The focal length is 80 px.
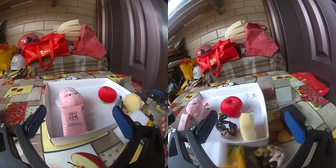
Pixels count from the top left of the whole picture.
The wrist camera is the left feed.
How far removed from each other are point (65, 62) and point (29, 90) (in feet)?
1.285

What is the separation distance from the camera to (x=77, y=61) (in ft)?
2.150

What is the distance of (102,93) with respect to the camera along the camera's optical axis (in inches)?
10.35

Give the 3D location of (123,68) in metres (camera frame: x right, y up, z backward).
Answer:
(0.447, 0.178, -0.819)

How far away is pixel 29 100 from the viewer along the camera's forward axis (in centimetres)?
24.9

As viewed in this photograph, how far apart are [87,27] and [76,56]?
303 millimetres

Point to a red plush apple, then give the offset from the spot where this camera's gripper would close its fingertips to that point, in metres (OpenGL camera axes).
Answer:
[107, 94], offset (0.086, 0.003, -0.122)

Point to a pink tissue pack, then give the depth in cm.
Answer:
[73,120], 14.6 cm

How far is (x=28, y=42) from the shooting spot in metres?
0.500

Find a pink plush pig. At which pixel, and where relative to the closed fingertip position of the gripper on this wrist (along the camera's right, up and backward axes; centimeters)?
(70, 97), offset (-2.4, 0.5, -5.7)

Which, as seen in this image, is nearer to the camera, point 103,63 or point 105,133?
point 105,133

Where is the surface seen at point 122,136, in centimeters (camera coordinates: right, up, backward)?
(8.8, -11.5, -13.4)

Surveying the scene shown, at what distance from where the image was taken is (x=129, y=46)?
0.681 meters

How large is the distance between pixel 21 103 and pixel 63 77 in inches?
12.26

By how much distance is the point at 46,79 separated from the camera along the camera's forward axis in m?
0.444

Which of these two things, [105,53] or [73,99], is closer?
[73,99]

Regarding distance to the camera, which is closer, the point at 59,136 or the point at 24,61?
the point at 59,136

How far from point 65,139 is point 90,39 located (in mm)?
728

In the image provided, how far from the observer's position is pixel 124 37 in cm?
69.7

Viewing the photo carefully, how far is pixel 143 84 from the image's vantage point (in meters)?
0.599

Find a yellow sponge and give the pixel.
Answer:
[132,102]

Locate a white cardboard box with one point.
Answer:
(49,103)
